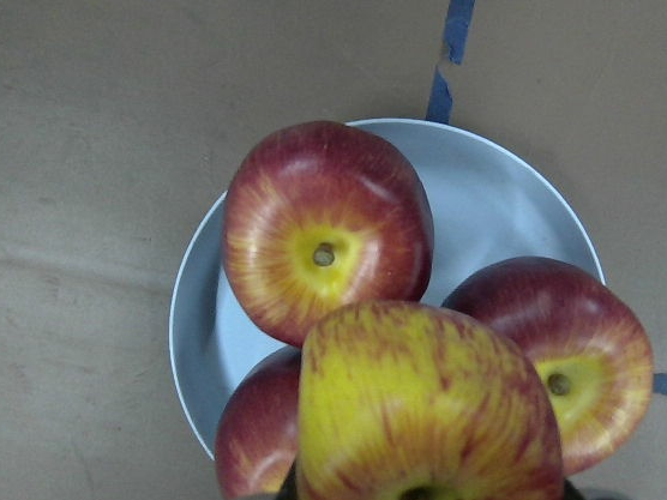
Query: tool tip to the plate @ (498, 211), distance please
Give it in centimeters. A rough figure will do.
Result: 12
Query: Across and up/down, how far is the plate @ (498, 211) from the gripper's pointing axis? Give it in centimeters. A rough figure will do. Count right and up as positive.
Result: 4, 7
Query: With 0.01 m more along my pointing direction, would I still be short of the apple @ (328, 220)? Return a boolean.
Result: True
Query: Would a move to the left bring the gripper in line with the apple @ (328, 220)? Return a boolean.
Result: True
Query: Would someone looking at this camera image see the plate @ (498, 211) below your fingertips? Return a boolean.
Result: False
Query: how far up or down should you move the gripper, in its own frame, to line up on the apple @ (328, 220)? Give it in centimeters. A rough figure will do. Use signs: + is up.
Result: 7
